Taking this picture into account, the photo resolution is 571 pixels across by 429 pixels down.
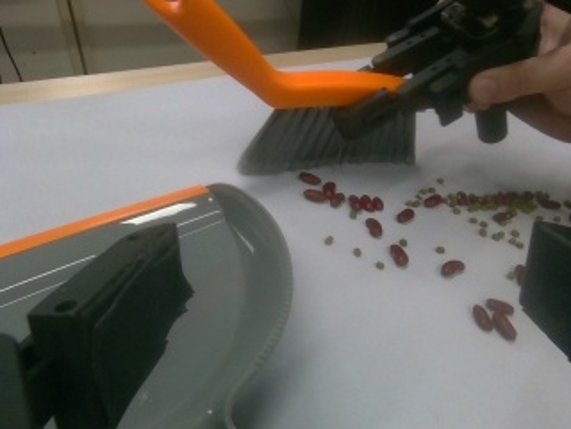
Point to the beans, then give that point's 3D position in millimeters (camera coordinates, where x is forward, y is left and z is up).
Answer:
(398, 222), at (256, -76, -5)

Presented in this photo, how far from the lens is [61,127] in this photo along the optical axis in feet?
1.011

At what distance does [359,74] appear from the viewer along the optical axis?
0.253 m

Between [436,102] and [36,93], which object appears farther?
[36,93]

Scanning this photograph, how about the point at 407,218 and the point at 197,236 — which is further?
the point at 407,218

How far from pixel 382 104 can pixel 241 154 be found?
4.51 inches

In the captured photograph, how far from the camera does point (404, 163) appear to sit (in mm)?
316

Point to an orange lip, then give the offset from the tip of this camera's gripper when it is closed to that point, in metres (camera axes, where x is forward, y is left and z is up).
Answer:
[70, 231], offset (0.104, 0.133, -0.002)

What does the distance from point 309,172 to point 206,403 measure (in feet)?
0.602

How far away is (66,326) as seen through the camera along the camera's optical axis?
60 mm

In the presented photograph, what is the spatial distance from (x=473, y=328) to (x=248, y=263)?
123 mm

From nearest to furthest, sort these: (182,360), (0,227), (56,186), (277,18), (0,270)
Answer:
(182,360) < (0,270) < (0,227) < (56,186) < (277,18)

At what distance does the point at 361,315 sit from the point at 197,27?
0.167m

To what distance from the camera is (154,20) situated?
1.397 m

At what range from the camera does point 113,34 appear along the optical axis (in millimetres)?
1350

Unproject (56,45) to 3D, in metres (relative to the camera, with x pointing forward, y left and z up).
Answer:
(1.261, 0.715, 0.528)

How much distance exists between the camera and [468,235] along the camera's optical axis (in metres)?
0.252

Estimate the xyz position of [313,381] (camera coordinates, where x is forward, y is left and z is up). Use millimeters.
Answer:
(167, -12, -72)

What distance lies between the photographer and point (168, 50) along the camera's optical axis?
1480 mm
